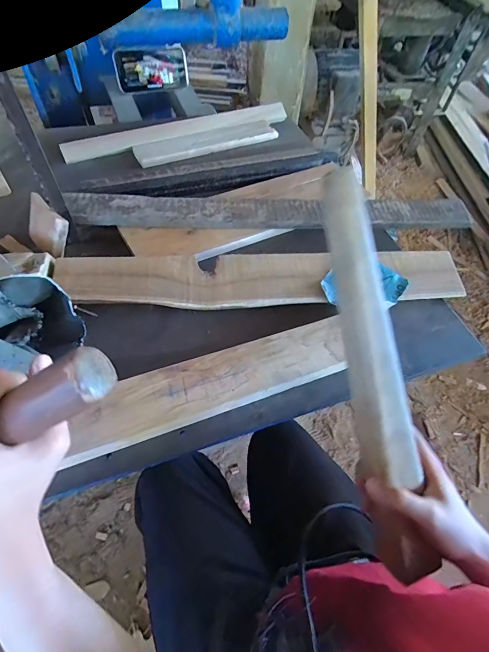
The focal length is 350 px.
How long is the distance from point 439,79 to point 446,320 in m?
2.112

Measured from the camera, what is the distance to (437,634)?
217 mm

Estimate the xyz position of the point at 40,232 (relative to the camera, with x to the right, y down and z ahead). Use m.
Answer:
(-0.268, -0.122, 0.454)

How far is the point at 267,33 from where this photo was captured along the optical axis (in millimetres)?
357

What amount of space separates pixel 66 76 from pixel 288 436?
0.911m

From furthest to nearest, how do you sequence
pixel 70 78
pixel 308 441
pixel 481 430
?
pixel 481 430, pixel 70 78, pixel 308 441

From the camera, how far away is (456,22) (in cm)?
156.9

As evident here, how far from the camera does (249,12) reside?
342mm

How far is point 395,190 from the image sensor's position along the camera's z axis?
1.848 metres

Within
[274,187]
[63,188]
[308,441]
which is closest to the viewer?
[63,188]

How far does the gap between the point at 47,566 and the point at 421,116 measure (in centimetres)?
245.3

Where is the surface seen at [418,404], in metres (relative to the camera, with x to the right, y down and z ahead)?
(0.616, 0.279, 1.223)

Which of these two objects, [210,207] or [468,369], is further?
[468,369]

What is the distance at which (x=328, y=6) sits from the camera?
131.6 centimetres

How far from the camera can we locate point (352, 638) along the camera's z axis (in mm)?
246

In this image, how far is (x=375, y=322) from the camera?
29.2 cm

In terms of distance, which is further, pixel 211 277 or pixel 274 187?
pixel 274 187

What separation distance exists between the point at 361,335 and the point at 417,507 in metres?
0.147

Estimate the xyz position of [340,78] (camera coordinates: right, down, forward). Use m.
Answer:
(0.344, -0.888, 1.242)

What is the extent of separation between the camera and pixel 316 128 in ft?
4.625

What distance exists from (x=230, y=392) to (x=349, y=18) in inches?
72.15

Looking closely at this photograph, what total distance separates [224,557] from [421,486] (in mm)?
304

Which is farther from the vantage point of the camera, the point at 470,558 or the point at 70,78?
the point at 70,78
